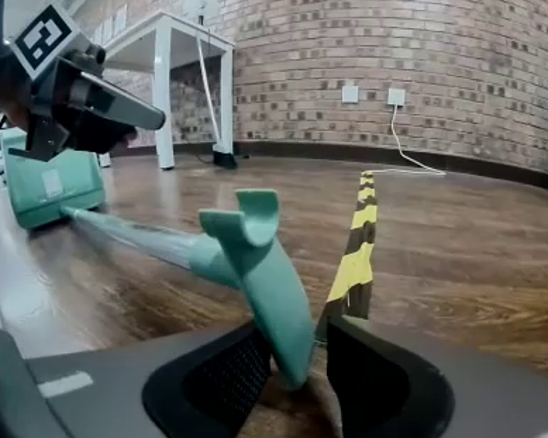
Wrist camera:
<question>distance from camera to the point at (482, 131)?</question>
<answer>Around 804 mm.</answer>
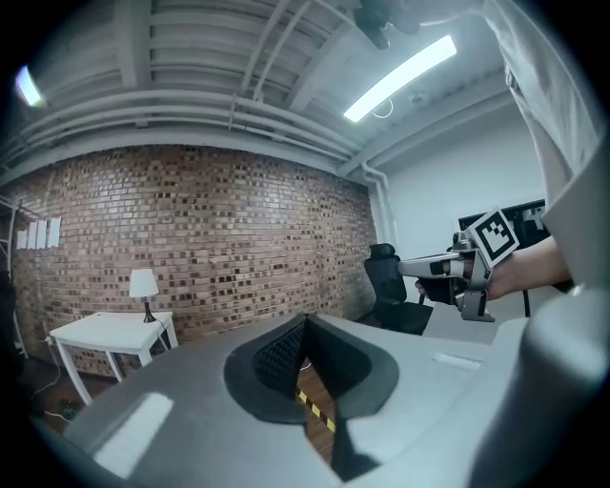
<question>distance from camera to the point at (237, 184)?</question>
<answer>Around 1350 mm.</answer>
